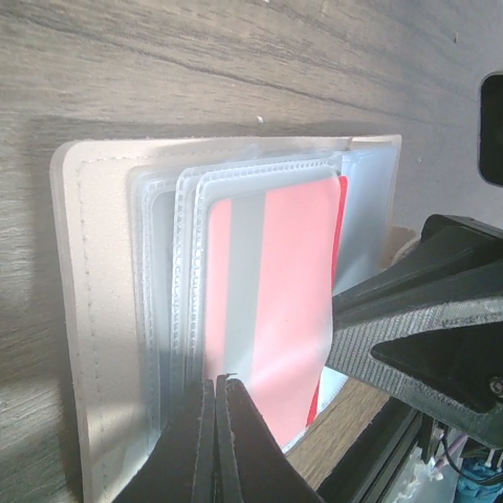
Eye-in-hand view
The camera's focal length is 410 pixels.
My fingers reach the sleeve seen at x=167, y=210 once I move 0.009m to the left, 0.046m up and 0.004m forward.
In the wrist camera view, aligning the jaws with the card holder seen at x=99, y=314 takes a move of 0.021m to the left and 0.030m up.
